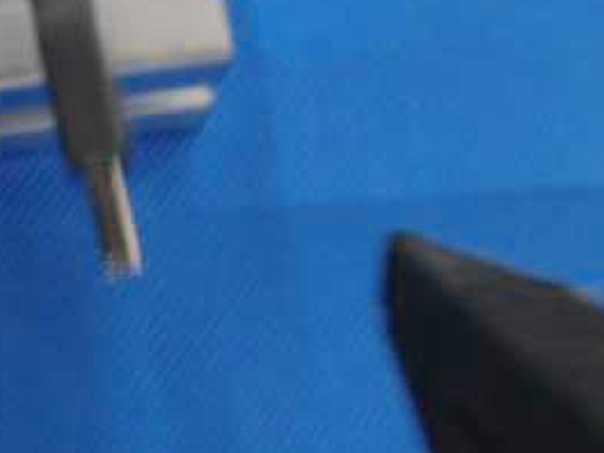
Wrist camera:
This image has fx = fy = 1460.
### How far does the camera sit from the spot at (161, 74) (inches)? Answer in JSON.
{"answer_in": 7.8}

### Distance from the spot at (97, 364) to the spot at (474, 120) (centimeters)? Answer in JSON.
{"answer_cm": 6.9}

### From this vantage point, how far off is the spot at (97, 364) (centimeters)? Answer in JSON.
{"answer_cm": 20.6}

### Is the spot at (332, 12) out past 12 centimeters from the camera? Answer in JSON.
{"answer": true}

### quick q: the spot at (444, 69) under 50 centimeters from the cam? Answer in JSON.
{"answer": true}

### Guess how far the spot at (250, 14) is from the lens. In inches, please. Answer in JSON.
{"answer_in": 8.8}

